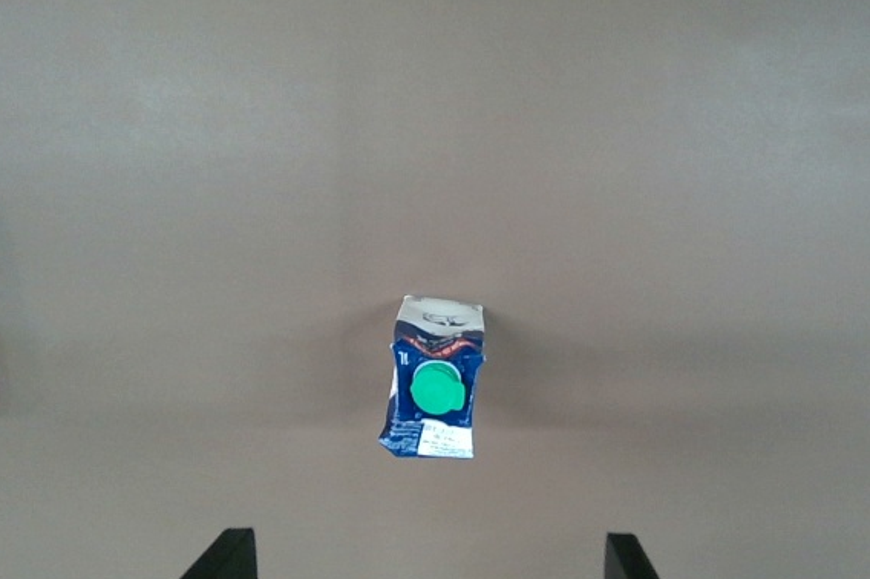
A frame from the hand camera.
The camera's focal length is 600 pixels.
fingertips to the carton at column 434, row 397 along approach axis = 220 millimeters.
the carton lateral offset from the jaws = 14 millimeters to the left.
